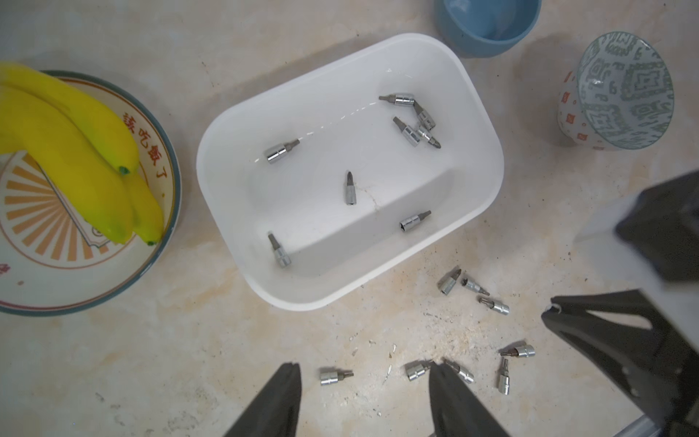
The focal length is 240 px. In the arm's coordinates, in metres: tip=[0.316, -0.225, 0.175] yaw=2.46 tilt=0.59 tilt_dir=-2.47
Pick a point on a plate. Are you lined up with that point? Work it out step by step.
Plate: pixel (151, 151)
Going straight down, the gripper lands at: (332, 295)
Gap right in the image ≈ -0.173 m
Gap up in the image ≈ 0.130 m
Image right, in the arm's axes = (cos(yaw), sin(yaw)) = (cos(2.46), sin(2.46)) = (-0.777, 0.630)
Image up, in the arm's axes = (-sin(yaw), cos(yaw)) = (-0.630, -0.777)
Move = gap right × image right + gap up × image up = -0.173 × (-0.777, 0.630) + 0.130 × (-0.630, -0.777) = (0.053, -0.210) m
Goal = tip + move = (0.316, -0.225) + (0.053, -0.210) = (0.369, -0.435) m
Length of the move = √(0.053² + (-0.210)²) = 0.217 m
Lined up (within 0.02 m)? 0.217 ≥ 0.02, so no
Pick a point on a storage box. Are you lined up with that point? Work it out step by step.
Storage box: pixel (219, 166)
Going straight down, the gripper lands at: (332, 295)
Gap right in the image ≈ -0.100 m
Gap up in the image ≈ 0.109 m
Image right, in the arm's axes = (cos(yaw), sin(yaw)) = (cos(2.46), sin(2.46)) = (-0.777, 0.630)
Image up, in the arm's axes = (-sin(yaw), cos(yaw)) = (-0.630, -0.777)
Move = gap right × image right + gap up × image up = -0.100 × (-0.777, 0.630) + 0.109 × (-0.630, -0.777) = (0.009, -0.148) m
Goal = tip + move = (0.316, -0.225) + (0.009, -0.148) = (0.325, -0.373) m
Length of the move = √(0.009² + (-0.148)²) = 0.148 m
Lined up (within 0.02 m)? 0.148 ≥ 0.02, so no
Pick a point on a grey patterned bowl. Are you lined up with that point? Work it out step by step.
Grey patterned bowl: pixel (628, 86)
Going straight down, the gripper lands at: (332, 295)
Gap right in the image ≈ 0.330 m
Gap up in the image ≈ 0.217 m
Image right, in the arm's axes = (cos(yaw), sin(yaw)) = (cos(2.46), sin(2.46)) = (-0.777, 0.630)
Image up, in the arm's axes = (-sin(yaw), cos(yaw)) = (-0.630, -0.777)
Move = gap right × image right + gap up × image up = 0.330 × (-0.777, 0.630) + 0.217 × (-0.630, -0.777) = (-0.393, 0.039) m
Goal = tip + move = (0.316, -0.225) + (-0.393, 0.039) = (-0.077, -0.186) m
Length of the move = √((-0.393)² + 0.039²) = 0.395 m
Lined up (within 0.02 m)? 0.395 ≥ 0.02, so no
